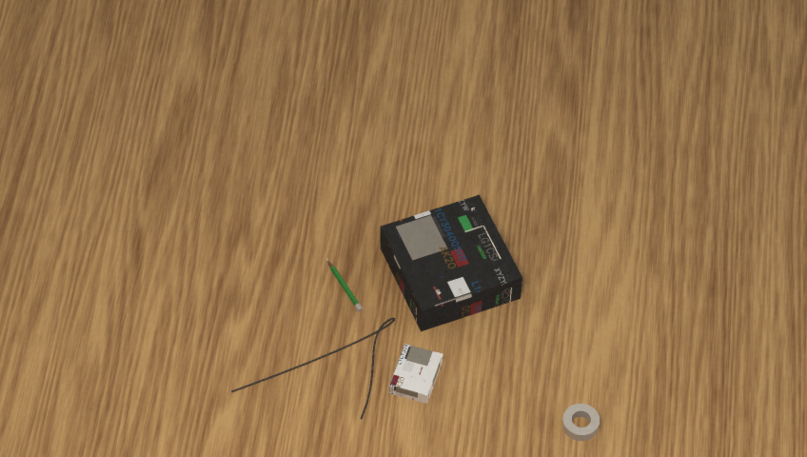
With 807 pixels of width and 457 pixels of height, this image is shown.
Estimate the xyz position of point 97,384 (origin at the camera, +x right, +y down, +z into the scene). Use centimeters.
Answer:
(-51.3, 26.1, 395.6)

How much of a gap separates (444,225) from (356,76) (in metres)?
0.421

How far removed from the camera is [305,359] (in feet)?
13.089

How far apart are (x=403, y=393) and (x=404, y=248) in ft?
0.864

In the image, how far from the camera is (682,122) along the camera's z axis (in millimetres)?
4300

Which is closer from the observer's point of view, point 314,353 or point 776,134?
point 314,353

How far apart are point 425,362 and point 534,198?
0.414 m

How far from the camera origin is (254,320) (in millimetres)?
4035

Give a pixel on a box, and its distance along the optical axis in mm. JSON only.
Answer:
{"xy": [416, 373], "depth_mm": 3943}

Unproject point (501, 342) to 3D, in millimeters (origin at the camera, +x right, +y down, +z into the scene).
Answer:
(166, 193, 4015)

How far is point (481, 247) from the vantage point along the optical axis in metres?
4.049

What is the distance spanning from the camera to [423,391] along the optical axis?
12.870ft

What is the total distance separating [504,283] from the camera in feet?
13.146

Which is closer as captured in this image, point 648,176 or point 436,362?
point 436,362

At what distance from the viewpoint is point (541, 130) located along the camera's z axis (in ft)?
14.055

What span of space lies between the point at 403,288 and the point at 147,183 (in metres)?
0.516

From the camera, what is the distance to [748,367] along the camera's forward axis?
3.991 meters
